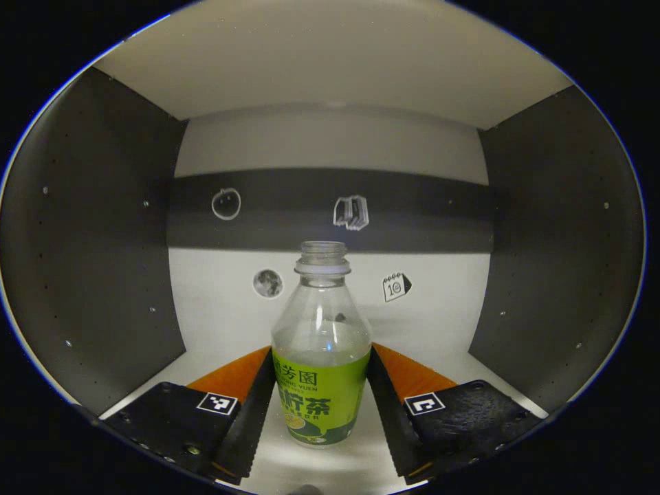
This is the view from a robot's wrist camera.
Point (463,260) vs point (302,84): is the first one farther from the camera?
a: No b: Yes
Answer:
b: Yes
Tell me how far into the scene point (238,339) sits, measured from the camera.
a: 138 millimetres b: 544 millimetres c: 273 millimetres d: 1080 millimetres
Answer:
c: 273 millimetres
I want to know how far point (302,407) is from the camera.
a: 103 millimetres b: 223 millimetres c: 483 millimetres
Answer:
a: 103 millimetres
